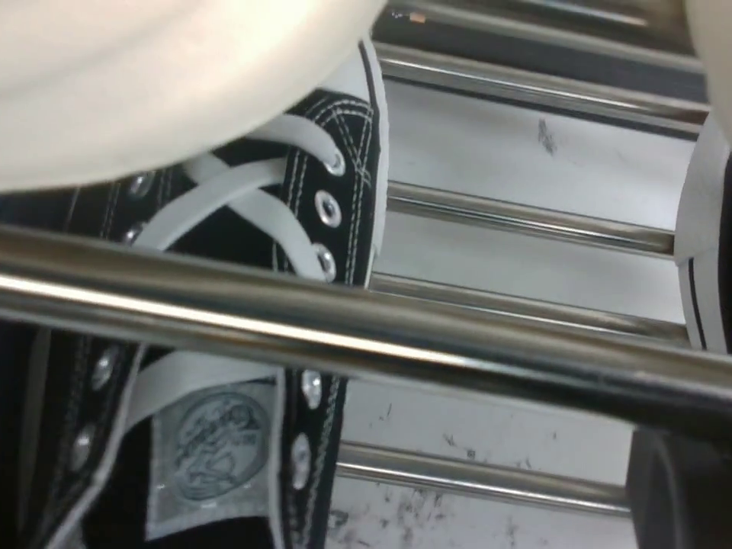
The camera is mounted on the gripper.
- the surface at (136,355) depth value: 15.5 centimetres.
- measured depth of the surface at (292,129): 20.4 centimetres.
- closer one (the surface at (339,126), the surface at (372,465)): The surface at (339,126).
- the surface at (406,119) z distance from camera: 35.9 centimetres.
